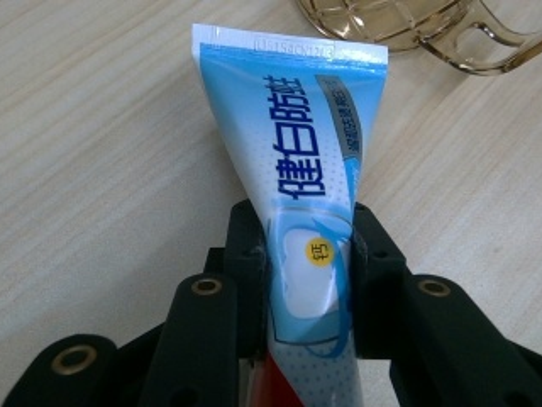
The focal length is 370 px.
Query: Estimate depth: the toothpaste tube at (305, 160). Use centimetres. Round it. Just the number.
Result: 8
Query: distance from camera to point (100, 275) in centimetres? Round it. Just the number.
Result: 11
Query: Is point (11, 295) more in the foreground than point (442, 124)? Return a boolean.
Result: True
Query: Can you see whether point (290, 226) or point (481, 39) is farther from the camera?
Result: point (481, 39)
Query: Answer this for the image: point (41, 326) closer to the camera than point (361, 24)? Return a boolean.
Result: True
